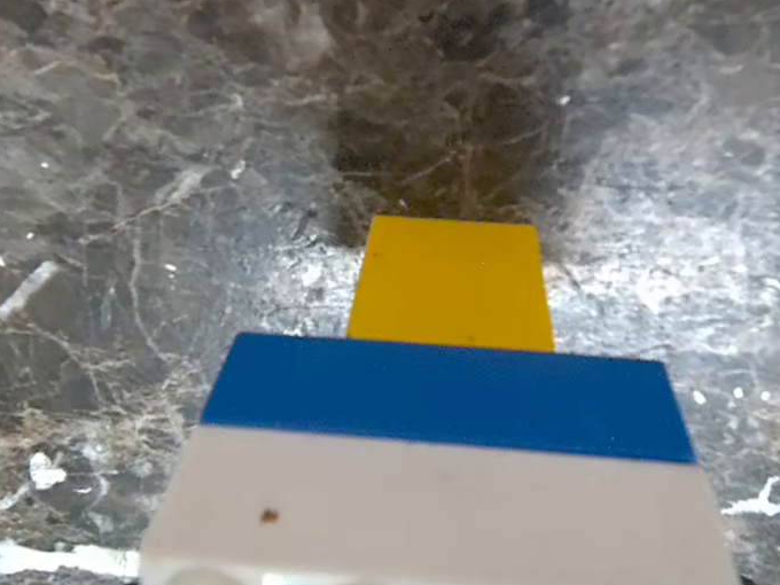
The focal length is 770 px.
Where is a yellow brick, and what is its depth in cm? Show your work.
Position in the image: (450, 287)
Edges: (359, 277), (544, 289)
Size in pixels = √((544 − 359)² + (289 − 277)²) = 185 px
True size ≈ 3.2 cm
Distance from the camera = focal length × true size / size in pixels = 770 × 3.2 / 185 = 13.3 cm
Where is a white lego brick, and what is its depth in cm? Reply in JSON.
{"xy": [434, 564], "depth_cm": 8.1}
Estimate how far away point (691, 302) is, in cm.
15.4
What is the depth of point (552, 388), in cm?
10.5
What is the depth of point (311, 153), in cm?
14.5
